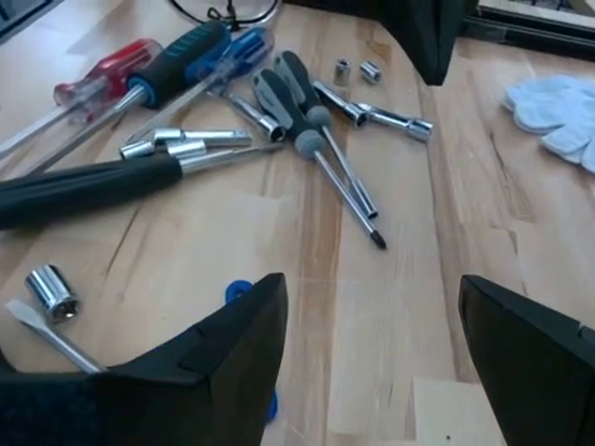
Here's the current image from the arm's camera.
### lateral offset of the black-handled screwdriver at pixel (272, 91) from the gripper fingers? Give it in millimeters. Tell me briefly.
Roughly 66 millimeters to the left.

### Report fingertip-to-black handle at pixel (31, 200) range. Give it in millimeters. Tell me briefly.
About 218 millimeters from the black handle at pixel (31, 200).

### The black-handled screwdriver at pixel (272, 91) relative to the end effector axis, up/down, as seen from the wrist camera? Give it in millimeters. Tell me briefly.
43 millimeters up relative to the gripper axis.

